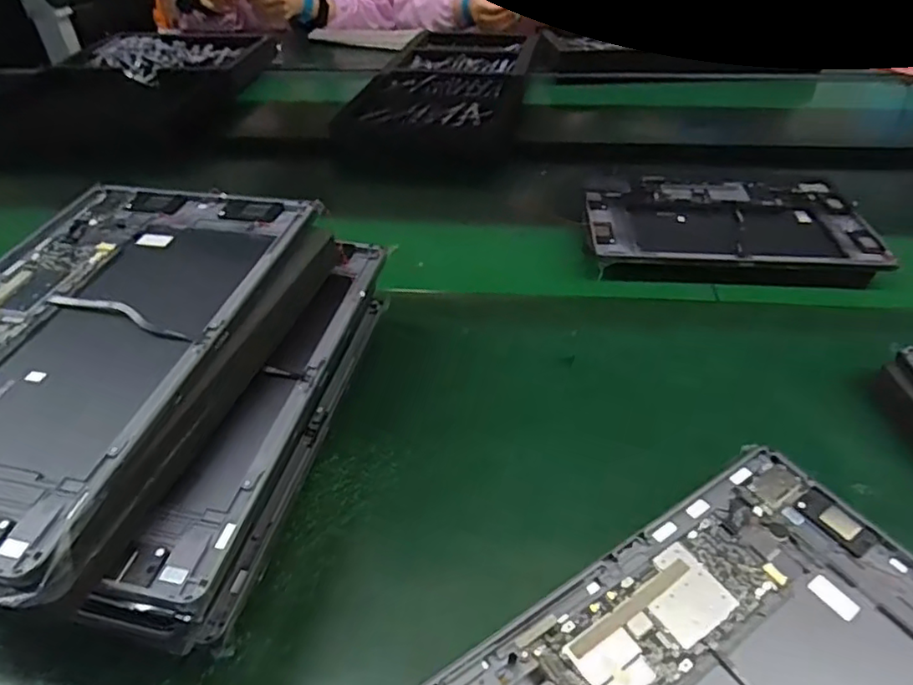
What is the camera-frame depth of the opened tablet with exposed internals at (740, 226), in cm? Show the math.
Edges: (585, 228), (879, 236)
Real size across the view: about 27.4 cm
Apparent size = sqrt((879 - 585)^2 + (236 - 228)^2) = 294 px
Focal length: about 600 px
Distance from the camera = focal length * real size / apparent size = 600 * 27.4 / 294 = 55.9 cm
